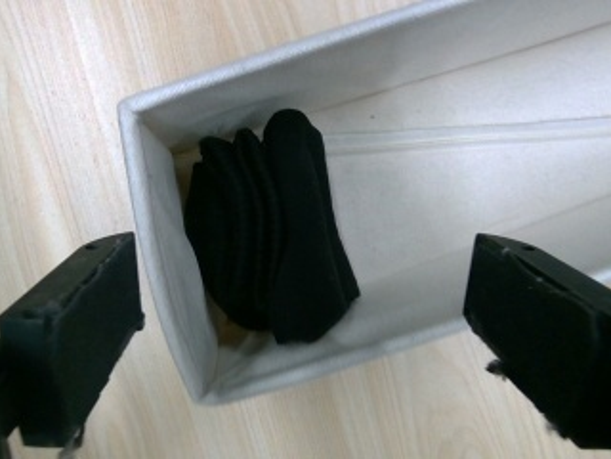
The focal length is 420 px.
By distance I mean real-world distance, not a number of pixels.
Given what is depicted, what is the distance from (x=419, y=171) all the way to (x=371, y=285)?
6.9 centimetres

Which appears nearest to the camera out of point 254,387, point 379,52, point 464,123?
point 254,387

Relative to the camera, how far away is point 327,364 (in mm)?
134

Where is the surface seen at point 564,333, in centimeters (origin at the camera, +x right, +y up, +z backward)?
(4.3, -1.7, -7.3)

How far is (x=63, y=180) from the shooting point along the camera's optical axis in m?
0.21

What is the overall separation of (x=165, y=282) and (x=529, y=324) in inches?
3.68

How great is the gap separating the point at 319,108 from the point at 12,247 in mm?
181

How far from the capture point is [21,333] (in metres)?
0.06

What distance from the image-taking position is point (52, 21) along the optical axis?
207mm

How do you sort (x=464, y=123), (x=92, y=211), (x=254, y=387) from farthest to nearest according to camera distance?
(x=464, y=123)
(x=92, y=211)
(x=254, y=387)

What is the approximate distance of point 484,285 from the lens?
0.10m

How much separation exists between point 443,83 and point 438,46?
54 millimetres

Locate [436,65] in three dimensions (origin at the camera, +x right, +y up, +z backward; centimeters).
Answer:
(6.7, 8.5, -22.1)

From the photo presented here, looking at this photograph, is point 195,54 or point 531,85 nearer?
point 195,54

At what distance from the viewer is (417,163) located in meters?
0.24

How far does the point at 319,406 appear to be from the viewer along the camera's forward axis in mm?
238

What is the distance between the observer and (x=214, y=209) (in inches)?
7.50

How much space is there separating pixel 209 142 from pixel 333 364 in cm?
11.2

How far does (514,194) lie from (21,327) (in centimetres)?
25.2

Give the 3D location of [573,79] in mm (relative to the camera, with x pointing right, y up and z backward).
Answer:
(152, 86, -251)

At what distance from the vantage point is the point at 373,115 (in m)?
0.23

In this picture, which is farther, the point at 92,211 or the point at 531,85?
the point at 531,85

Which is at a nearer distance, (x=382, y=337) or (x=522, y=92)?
(x=382, y=337)
